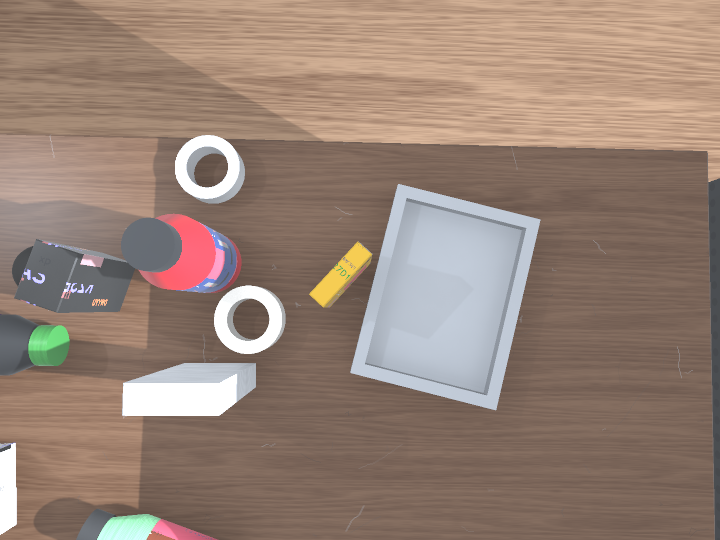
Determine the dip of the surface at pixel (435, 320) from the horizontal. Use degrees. 0
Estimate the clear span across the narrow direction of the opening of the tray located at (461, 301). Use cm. 9.4
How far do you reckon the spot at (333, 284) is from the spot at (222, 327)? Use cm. 10.9
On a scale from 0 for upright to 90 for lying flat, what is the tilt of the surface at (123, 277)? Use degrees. 0
